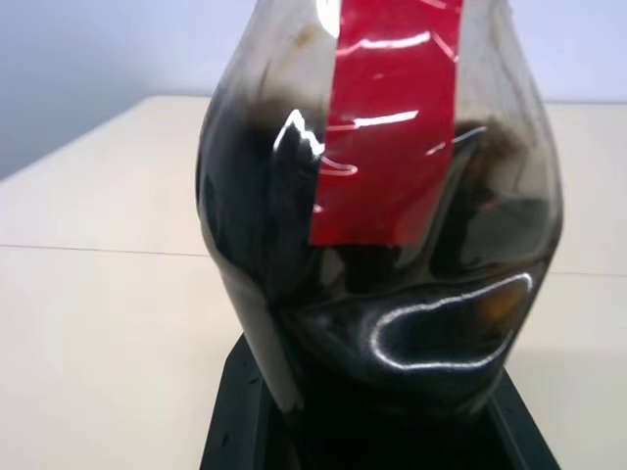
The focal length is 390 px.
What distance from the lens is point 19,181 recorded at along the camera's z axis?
1.124 feet

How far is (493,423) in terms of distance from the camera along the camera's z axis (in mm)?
62

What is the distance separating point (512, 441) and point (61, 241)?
284mm

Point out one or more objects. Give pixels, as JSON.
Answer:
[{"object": "dark drink", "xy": [294, 244]}]

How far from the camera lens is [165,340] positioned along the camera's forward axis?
0.184m

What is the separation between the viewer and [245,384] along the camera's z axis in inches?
2.53

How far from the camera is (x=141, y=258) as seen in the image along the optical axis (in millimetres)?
242

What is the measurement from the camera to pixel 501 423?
0.061 metres

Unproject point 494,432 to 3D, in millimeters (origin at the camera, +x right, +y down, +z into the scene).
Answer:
(29, 31, 61)

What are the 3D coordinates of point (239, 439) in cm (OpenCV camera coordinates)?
(-1.1, 3.1, 5.8)

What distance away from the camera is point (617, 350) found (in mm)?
175

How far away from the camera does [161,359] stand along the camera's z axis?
0.175 m
